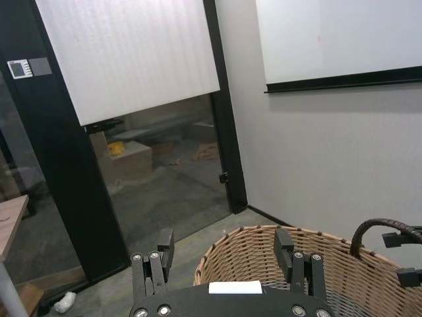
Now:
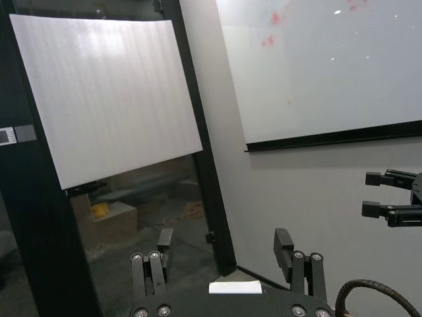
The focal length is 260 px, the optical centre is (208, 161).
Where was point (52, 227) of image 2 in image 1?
[74, 161]
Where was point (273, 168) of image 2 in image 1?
[292, 111]
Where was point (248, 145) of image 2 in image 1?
[268, 86]
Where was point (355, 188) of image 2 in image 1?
[379, 135]
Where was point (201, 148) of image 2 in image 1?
[218, 88]
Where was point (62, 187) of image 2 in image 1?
[81, 124]
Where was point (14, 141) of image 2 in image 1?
[30, 75]
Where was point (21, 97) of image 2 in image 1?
[31, 26]
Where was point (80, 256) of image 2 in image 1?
[101, 189]
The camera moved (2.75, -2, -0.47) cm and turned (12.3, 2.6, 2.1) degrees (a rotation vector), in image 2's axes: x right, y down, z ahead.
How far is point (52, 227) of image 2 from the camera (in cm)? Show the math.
Same point in image 1: (74, 161)
Lens distortion: small
Without the rotation = (74, 161) rotated by (-12.3, -2.6, -2.1) degrees = (56, 224)
Shift in x = 56 - 52 = 4 px, too small to triangulate
Depth by eye: about 146.7 cm
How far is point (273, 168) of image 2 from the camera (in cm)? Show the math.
Same point in image 1: (292, 111)
Lens distortion: small
Without the rotation = (292, 111) rotated by (-12.3, -2.6, -2.1) degrees = (277, 165)
Shift in x = 277 - 273 = 4 px, too small to triangulate
Depth by eye: about 155.4 cm
